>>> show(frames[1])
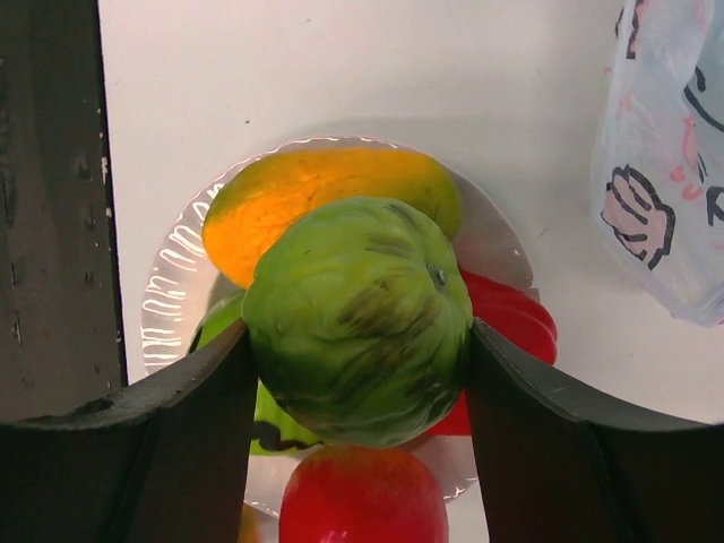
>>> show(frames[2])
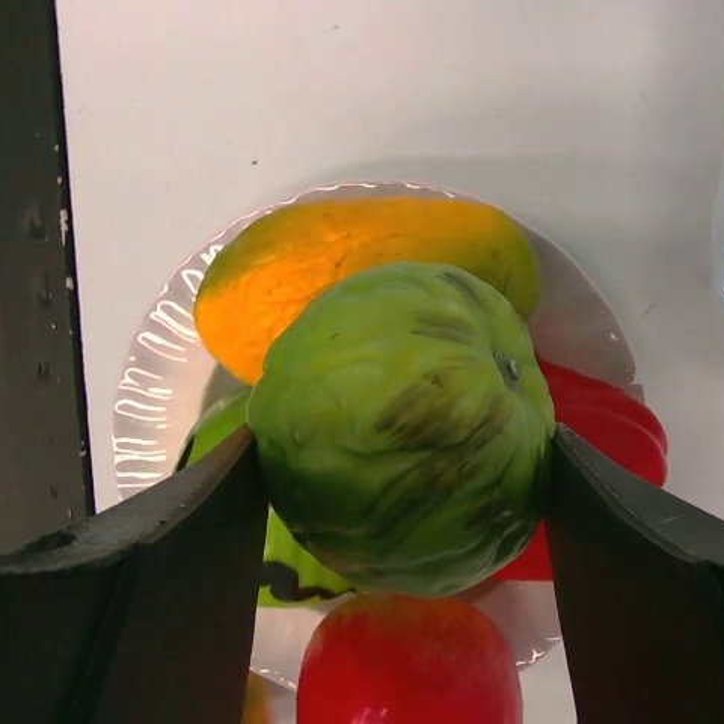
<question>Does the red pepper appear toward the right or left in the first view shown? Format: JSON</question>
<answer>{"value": "right"}</answer>
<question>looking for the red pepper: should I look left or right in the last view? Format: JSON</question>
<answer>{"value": "right"}</answer>
